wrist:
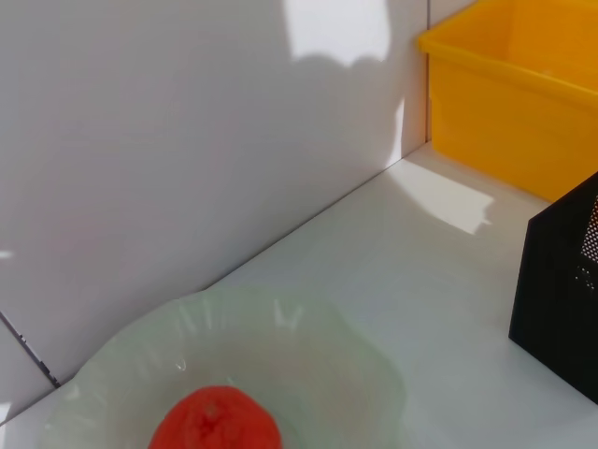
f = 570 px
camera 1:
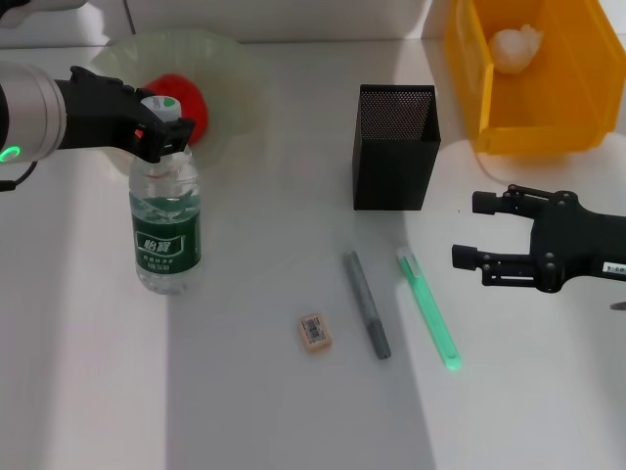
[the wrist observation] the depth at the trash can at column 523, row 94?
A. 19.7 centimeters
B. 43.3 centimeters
B. 43.3 centimeters
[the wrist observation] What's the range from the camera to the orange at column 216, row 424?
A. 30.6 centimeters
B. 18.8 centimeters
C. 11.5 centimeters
A. 30.6 centimeters
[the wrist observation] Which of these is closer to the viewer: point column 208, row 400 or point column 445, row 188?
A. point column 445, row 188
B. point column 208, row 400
B. point column 208, row 400
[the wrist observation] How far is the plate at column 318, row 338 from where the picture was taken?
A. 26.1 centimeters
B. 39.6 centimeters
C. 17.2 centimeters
B. 39.6 centimeters
